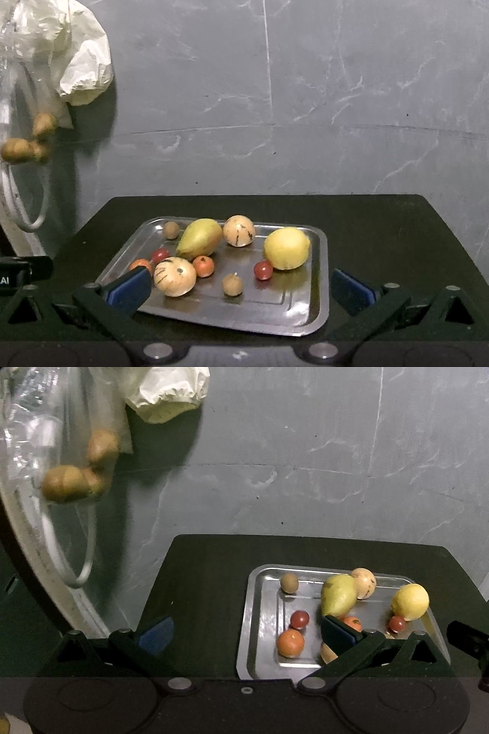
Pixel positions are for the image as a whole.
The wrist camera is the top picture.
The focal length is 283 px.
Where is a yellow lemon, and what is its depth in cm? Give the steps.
Pixel: (286, 248)
Opposite edges: (263, 248), (310, 248)
Size in pixels = 310 − 263 = 47 px
True size ≈ 6.2 cm
Depth = focal length × true size ÷ size in pixels = 283 × 6.2 ÷ 47 = 37.3 cm
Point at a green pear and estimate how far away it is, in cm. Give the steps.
Pixel: (200, 238)
Opposite edges: (184, 232), (216, 248)
Size in pixels = √((216 − 184)² + (248 − 232)²) = 36 px
True size ≈ 5.2 cm
Depth = focal length × true size ÷ size in pixels = 283 × 5.2 ÷ 36 = 40.9 cm
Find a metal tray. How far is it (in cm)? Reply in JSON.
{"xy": [298, 321], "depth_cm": 30.3}
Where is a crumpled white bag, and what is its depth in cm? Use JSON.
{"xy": [83, 66], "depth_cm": 44.0}
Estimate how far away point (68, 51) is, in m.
0.42
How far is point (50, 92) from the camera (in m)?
0.45
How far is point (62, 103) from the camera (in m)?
0.50
